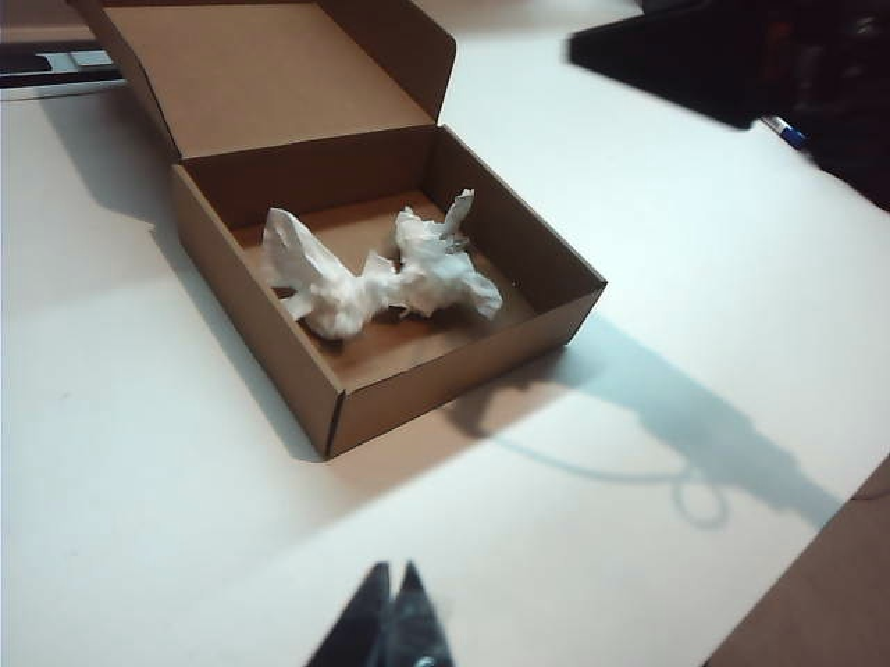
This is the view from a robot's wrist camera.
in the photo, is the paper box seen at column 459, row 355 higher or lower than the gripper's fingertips higher
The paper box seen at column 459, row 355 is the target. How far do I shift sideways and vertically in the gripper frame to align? right by 1 cm, down by 10 cm
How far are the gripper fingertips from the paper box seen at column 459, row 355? roughly 25 cm
